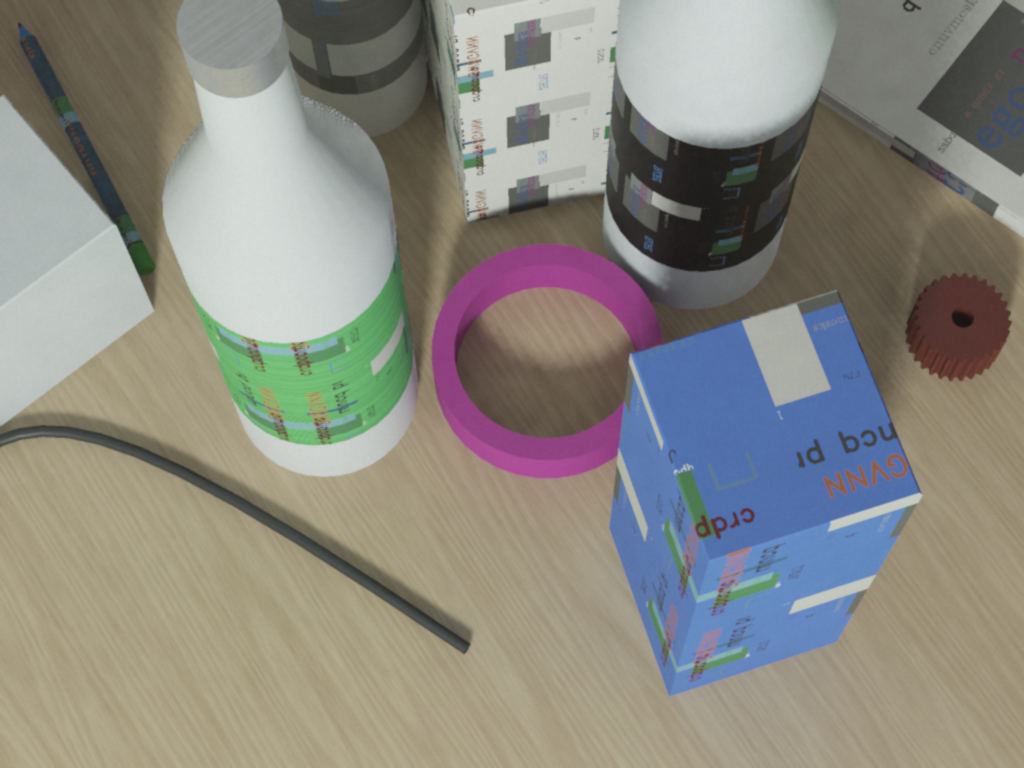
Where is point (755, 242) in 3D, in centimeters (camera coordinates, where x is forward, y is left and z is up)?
(83.6, -9.7, 5.6)

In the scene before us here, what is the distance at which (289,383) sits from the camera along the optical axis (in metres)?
0.759

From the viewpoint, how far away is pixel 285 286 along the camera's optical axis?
0.683 m

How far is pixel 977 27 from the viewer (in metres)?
0.919

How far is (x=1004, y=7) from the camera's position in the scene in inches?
36.32

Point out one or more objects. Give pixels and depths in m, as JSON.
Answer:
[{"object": "gear", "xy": [958, 327], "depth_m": 0.858}]

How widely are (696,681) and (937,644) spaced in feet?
0.328

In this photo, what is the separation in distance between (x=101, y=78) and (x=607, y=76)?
0.250 m

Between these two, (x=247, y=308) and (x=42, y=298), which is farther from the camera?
(x=42, y=298)

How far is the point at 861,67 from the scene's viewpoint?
913mm

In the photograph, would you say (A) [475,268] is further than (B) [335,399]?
Yes

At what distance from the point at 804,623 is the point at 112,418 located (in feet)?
0.982

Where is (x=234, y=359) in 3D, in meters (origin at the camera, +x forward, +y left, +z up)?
(0.755, 0.100, 0.009)

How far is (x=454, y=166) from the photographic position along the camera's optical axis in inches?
35.56

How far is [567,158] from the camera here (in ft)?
2.834

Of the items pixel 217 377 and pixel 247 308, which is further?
pixel 217 377

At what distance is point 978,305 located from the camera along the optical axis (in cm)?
86.2

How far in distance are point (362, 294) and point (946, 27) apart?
34.2 cm
